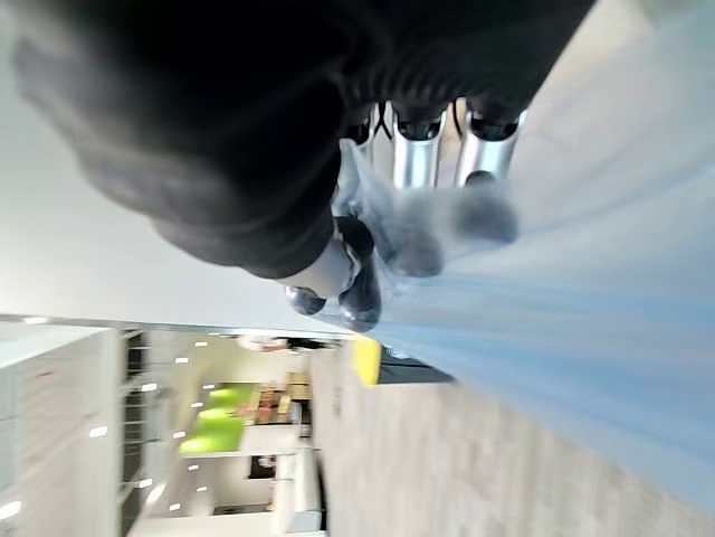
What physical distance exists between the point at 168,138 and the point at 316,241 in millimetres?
42

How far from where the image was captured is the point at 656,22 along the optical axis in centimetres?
23.4

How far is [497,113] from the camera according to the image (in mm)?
99

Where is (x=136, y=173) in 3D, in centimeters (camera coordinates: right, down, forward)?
(-3.0, -1.6, 5.0)

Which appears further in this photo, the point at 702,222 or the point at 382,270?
the point at 702,222

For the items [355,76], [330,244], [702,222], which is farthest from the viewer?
[702,222]

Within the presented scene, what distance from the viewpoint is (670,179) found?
208 mm

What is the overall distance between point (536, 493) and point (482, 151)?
1119 millimetres

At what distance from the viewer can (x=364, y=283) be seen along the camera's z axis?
0.399 feet

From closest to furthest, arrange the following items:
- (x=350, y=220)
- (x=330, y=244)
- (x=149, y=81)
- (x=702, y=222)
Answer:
1. (x=149, y=81)
2. (x=330, y=244)
3. (x=350, y=220)
4. (x=702, y=222)

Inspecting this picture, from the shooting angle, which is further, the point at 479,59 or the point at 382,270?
the point at 382,270

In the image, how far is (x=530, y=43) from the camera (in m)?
0.066

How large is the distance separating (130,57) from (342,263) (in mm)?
72

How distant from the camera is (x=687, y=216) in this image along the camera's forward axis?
20.3 cm

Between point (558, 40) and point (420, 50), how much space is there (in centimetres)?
2.7

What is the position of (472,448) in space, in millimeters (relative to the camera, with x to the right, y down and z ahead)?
(444, 573, 1223)

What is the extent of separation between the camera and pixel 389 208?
0.142 metres

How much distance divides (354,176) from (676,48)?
0.258 metres

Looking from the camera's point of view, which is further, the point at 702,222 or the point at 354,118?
the point at 702,222

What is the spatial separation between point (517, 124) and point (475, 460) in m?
1.325

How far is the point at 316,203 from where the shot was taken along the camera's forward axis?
0.071m

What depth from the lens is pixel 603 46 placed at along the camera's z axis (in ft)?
0.813

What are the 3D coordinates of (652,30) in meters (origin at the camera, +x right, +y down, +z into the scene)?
(0.209, -0.173, 0.232)
